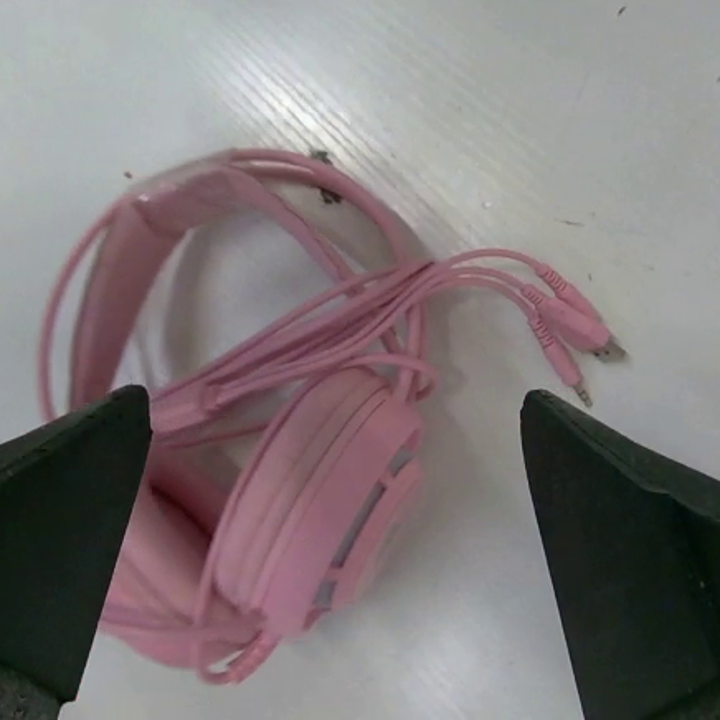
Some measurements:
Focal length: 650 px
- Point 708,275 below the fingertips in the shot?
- No
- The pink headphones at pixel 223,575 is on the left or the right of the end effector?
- Left
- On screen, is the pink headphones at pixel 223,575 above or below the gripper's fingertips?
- Below
